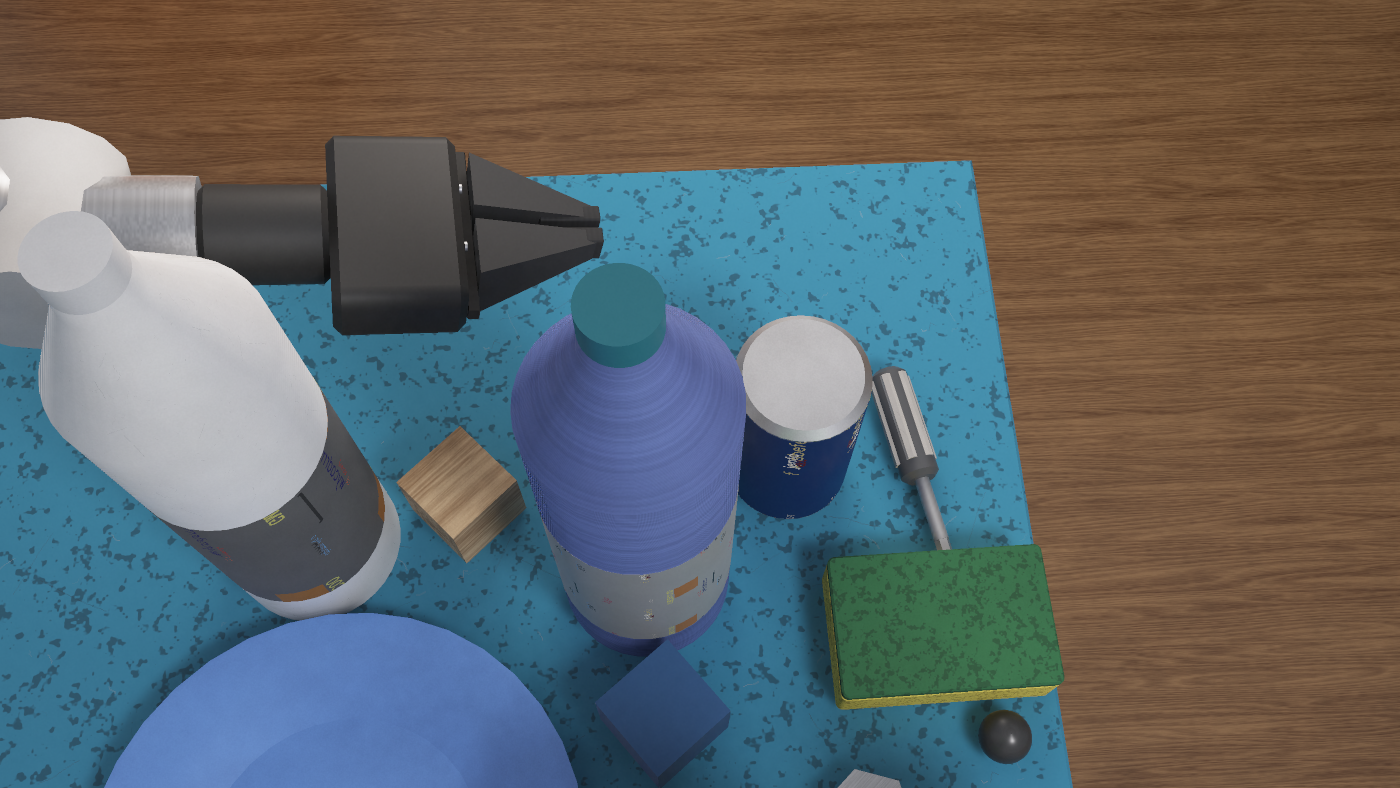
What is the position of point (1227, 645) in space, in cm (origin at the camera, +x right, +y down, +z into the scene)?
(61.6, 29.4, 150.0)

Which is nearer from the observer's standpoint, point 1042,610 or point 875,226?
point 1042,610

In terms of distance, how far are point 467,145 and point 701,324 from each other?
1.369 m

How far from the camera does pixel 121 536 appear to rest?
69.8 centimetres

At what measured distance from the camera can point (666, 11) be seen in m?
1.872

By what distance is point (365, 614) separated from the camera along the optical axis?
661 mm

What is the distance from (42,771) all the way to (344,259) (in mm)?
306

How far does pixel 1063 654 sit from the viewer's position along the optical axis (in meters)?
1.494

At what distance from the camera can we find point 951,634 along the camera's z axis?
64.5 centimetres

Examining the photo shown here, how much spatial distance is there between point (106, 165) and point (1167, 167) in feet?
4.945

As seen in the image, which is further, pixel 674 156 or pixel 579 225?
pixel 674 156

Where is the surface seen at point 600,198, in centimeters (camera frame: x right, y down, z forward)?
(-6.1, -12.0, 78.7)

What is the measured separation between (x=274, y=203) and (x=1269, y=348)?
1412mm

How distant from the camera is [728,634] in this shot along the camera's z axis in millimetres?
679

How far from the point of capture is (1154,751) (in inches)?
57.11

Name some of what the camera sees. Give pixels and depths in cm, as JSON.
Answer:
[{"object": "screwdriver", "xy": [909, 442], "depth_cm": 69.9}, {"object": "ball", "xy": [1005, 736], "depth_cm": 63.3}]

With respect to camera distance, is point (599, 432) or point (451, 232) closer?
point (599, 432)

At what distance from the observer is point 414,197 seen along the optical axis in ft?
2.050
